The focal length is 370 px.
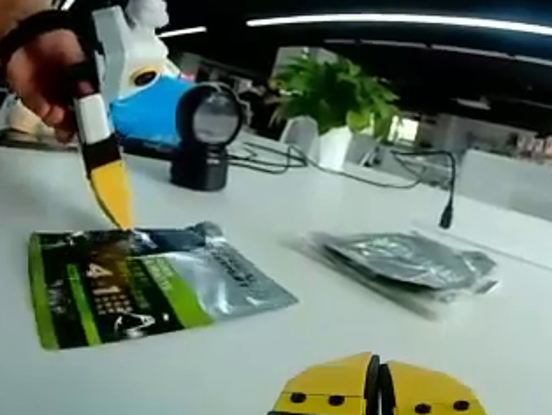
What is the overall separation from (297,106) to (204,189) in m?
0.560

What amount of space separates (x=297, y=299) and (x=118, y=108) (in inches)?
25.68

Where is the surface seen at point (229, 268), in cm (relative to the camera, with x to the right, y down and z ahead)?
(-3.4, 4.2, 25.9)

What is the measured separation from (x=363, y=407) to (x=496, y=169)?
121.2 centimetres

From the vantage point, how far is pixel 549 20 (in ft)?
8.918

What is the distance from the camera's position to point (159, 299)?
0.658 ft

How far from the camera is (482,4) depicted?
3.044 meters

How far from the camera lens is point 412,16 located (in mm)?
3671

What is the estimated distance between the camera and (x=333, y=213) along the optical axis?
1.670ft

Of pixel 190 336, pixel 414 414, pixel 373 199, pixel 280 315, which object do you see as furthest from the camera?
pixel 373 199

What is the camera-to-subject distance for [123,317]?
176 mm

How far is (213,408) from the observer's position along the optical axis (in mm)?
130

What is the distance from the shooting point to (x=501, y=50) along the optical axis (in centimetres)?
384.0

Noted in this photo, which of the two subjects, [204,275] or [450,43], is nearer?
[204,275]

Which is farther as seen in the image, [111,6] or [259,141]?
[259,141]

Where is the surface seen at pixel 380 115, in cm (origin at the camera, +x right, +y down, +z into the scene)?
(27.3, -24.6, 94.0)

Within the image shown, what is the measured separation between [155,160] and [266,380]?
1.723ft

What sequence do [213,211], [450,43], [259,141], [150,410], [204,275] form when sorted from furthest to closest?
[450,43]
[259,141]
[213,211]
[204,275]
[150,410]

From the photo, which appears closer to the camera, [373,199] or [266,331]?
[266,331]

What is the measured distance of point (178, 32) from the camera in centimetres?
577.3

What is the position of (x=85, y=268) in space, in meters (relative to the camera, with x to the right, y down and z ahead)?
(-0.122, 0.038, 0.209)

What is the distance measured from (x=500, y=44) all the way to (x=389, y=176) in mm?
4183

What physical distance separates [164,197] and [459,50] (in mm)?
4957
